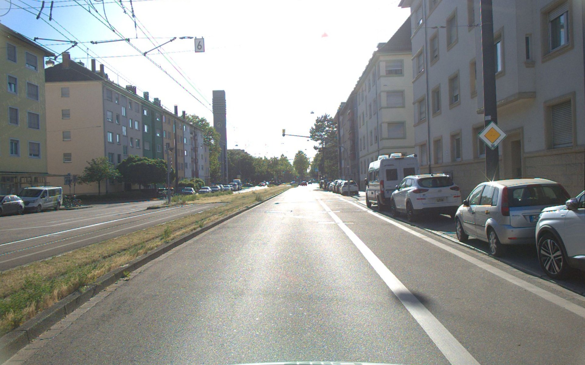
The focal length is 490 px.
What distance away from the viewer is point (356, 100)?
239ft

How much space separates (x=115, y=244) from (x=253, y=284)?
6.62 meters

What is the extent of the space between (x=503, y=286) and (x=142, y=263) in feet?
20.2

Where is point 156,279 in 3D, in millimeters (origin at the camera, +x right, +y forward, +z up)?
(-2220, 7763, -1499)

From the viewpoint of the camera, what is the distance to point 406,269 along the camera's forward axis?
865 centimetres

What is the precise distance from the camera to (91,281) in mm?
6965

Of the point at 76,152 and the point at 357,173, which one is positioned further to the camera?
the point at 357,173

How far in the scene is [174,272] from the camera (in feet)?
26.9

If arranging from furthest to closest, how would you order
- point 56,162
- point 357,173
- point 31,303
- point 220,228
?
1. point 357,173
2. point 56,162
3. point 220,228
4. point 31,303

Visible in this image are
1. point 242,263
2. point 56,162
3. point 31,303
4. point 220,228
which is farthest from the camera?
point 56,162

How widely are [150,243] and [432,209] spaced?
10104 millimetres

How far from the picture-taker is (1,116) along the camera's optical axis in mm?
43445

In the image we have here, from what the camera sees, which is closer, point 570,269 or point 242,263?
point 570,269

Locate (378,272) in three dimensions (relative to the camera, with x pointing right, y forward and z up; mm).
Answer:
(1384, 8366, -1506)

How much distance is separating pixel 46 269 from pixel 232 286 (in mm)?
4092

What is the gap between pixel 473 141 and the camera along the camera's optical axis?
24321 mm

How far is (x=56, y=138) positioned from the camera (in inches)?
2593

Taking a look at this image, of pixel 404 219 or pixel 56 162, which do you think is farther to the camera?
pixel 56 162

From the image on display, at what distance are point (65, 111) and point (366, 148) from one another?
4077 cm

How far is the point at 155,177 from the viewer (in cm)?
6756

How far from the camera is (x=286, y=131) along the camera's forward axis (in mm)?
50101

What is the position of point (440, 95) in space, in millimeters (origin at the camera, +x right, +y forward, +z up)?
(8643, 29646, 4833)

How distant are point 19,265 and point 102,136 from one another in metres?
60.7
